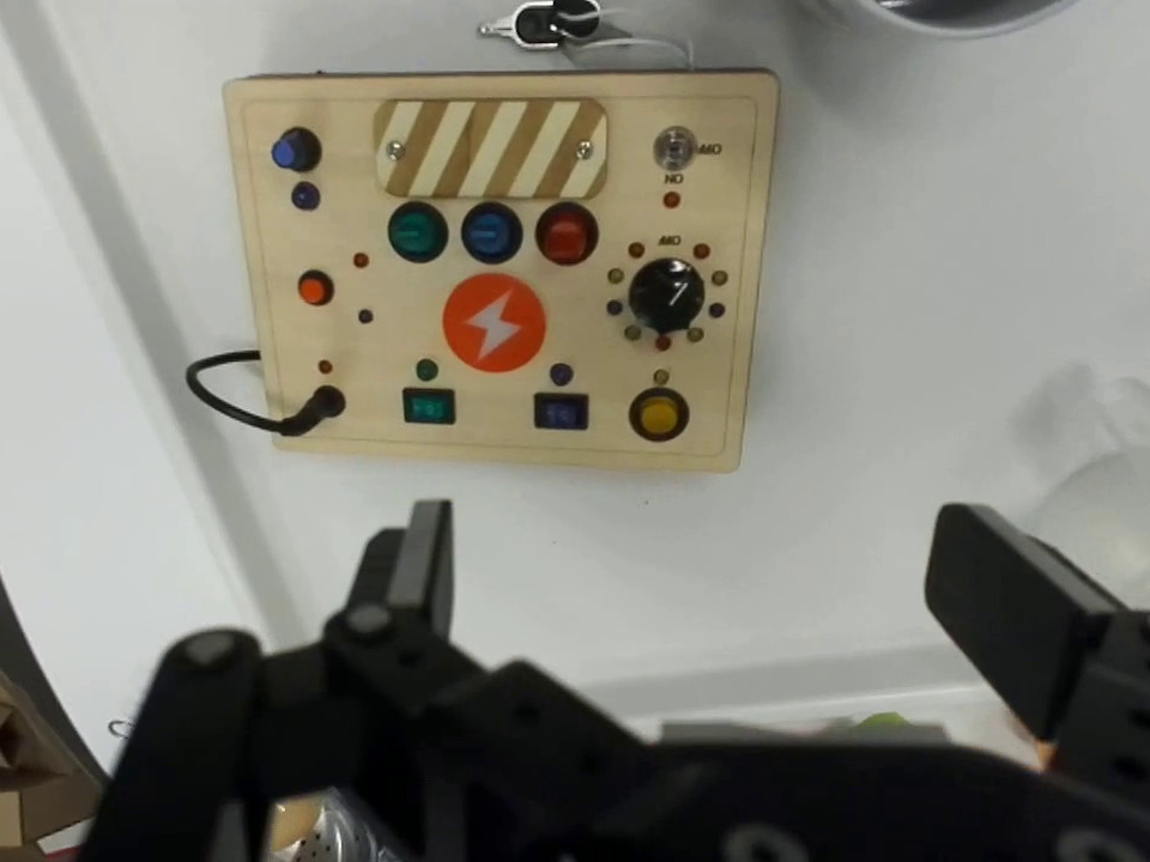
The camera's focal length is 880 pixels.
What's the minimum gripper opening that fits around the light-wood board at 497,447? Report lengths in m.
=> 0.194m, roughly.
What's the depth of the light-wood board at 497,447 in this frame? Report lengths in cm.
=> 35.9cm or so.
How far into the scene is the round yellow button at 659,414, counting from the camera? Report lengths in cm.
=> 34.0cm, roughly.
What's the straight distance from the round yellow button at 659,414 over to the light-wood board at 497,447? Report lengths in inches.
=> Somewhere around 2.6in.
